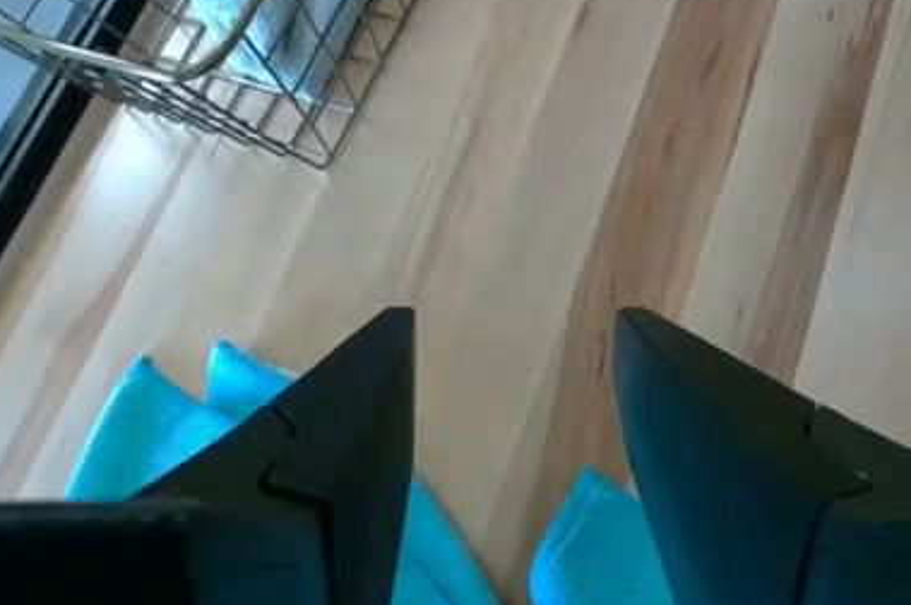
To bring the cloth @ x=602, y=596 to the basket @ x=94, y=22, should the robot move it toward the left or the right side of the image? Left.
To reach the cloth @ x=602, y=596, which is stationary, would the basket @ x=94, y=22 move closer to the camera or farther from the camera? Closer.
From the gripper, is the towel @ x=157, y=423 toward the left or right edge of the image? Left.
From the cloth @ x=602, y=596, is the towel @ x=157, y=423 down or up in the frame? Up.
